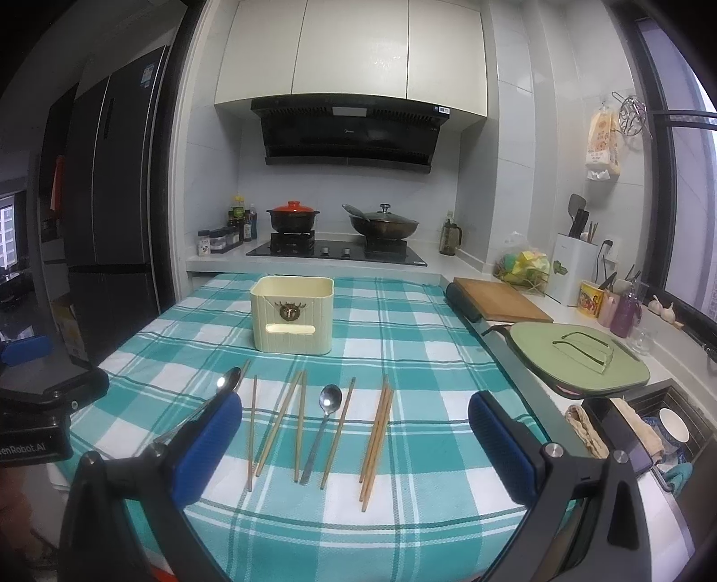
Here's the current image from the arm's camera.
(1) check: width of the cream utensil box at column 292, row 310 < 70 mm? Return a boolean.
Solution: false
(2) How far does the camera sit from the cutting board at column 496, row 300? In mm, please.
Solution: approx. 684 mm
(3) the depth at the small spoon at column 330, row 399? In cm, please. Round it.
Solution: approx. 40 cm
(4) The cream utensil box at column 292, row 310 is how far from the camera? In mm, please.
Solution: approx. 495 mm
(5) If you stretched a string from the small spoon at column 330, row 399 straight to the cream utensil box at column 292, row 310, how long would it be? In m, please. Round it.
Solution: approx. 0.18 m
